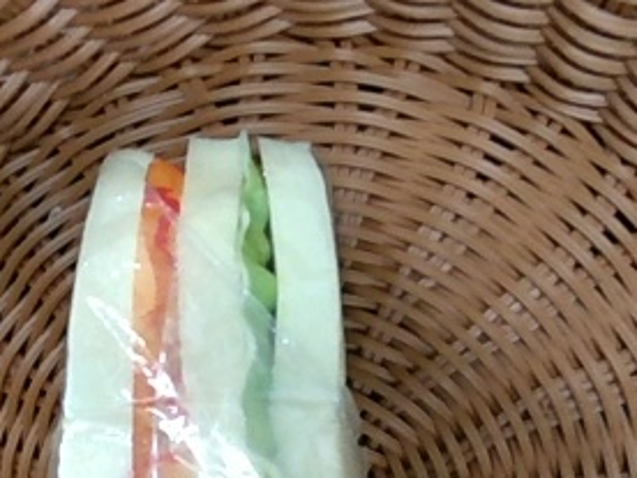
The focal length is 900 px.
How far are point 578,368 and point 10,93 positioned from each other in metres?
0.145

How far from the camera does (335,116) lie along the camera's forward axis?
210mm

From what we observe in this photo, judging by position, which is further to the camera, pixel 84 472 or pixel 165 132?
pixel 165 132

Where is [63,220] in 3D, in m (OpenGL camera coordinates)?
(-0.063, 0.005, -0.218)

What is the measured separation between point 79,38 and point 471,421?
126 mm

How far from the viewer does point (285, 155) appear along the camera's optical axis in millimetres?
187

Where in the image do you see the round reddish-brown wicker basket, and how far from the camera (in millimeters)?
(594,222), 206 millimeters

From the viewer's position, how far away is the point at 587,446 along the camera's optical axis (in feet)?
0.684

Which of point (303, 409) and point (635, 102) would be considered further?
point (635, 102)

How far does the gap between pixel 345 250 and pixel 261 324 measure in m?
0.055

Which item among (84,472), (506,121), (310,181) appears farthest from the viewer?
(506,121)

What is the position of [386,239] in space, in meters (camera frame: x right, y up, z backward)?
(0.015, 0.000, -0.210)

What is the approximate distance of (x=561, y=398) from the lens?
0.208m

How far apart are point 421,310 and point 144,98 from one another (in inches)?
3.27

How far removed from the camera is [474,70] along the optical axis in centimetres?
20.8

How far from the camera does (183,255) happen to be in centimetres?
16.9

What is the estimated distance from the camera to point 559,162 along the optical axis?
0.677ft

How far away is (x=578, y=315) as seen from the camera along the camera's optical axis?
20.7 cm
